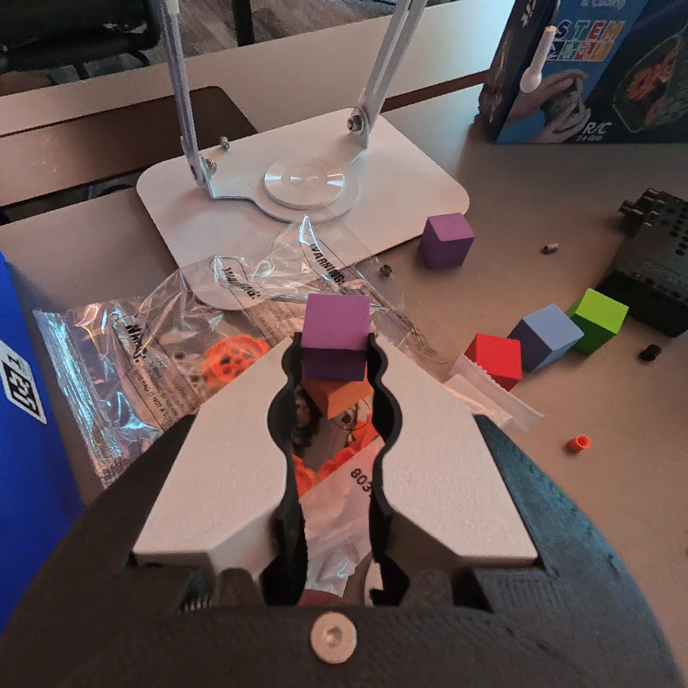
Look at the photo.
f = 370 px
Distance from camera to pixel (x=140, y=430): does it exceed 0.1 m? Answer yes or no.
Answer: Yes
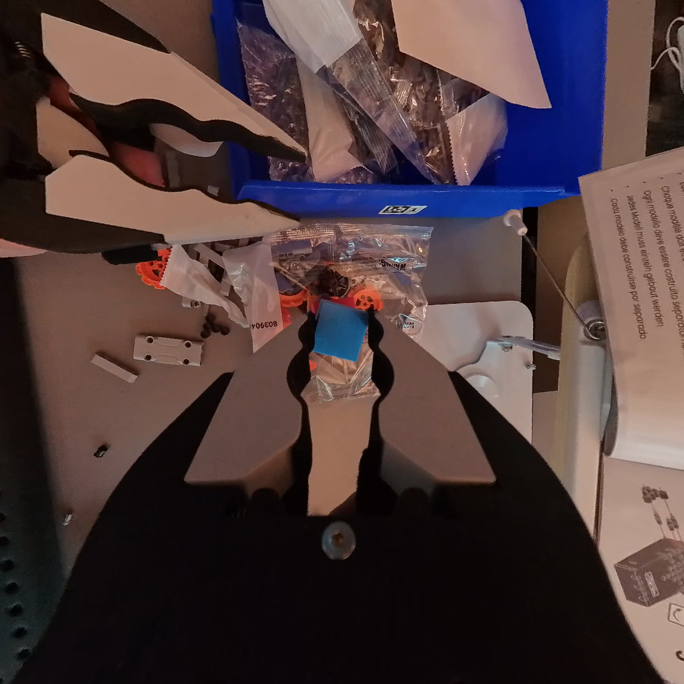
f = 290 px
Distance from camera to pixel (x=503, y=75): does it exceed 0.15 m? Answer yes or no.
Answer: Yes
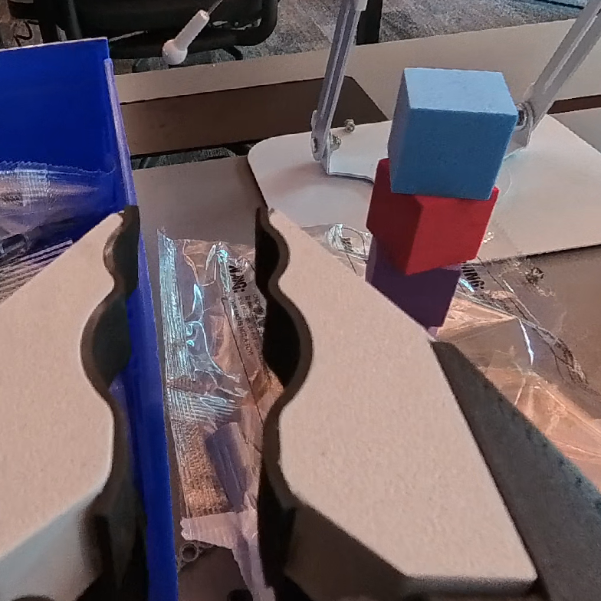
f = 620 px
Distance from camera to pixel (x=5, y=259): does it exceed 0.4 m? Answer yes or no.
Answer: No
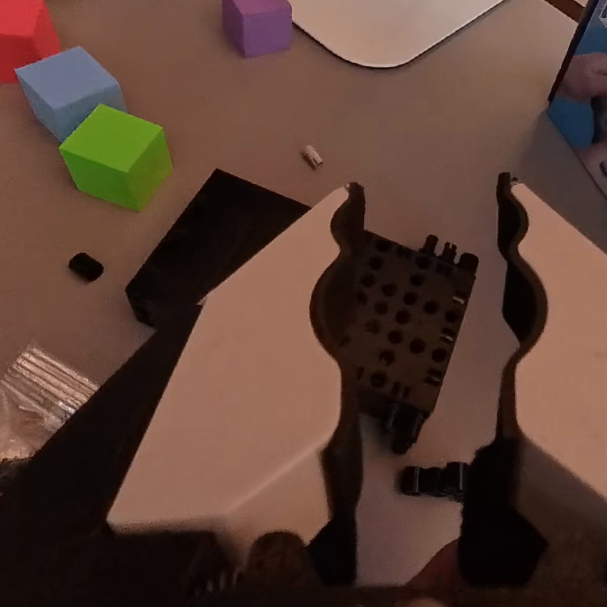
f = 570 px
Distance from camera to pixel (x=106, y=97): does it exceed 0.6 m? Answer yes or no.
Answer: No
